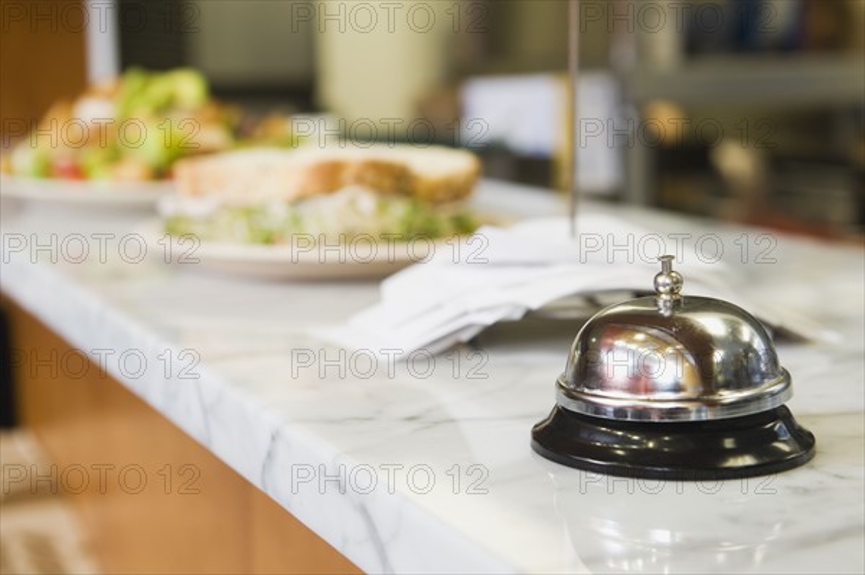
Can you tell if the point at x=214, y=143 is closer to the camera than the silver bell dome?

No

the camera and the white plate seen at x=290, y=257 more than 40 centimeters apart?

Yes

Along the viewing direction, how far away is the bread slice seen at x=330, y=173?

About 92.8 centimeters

Depth check: is the point at x=534, y=464 in front of the sandwich from the camera's point of view?

Yes

is the point at x=219, y=229 closer than 41 centimeters to the camera

No

